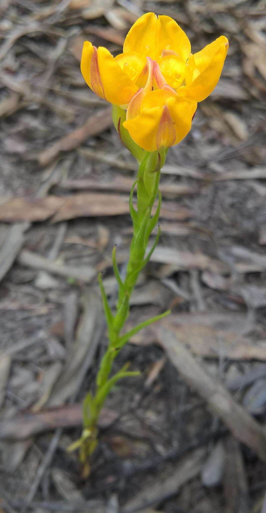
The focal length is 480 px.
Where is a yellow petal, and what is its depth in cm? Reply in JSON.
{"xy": [161, 119], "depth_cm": 10.9}
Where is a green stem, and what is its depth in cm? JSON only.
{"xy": [124, 294], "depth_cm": 14.6}
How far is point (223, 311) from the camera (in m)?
0.227
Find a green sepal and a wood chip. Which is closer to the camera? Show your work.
Green sepal: pixel (125, 133), depth ≈ 12.4 cm
Wood chip: pixel (56, 266), depth ≈ 24.5 cm
Compare the depths: 12.4 < 24.5
Answer: green sepal
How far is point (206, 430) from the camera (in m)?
0.198
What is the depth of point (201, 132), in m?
0.307
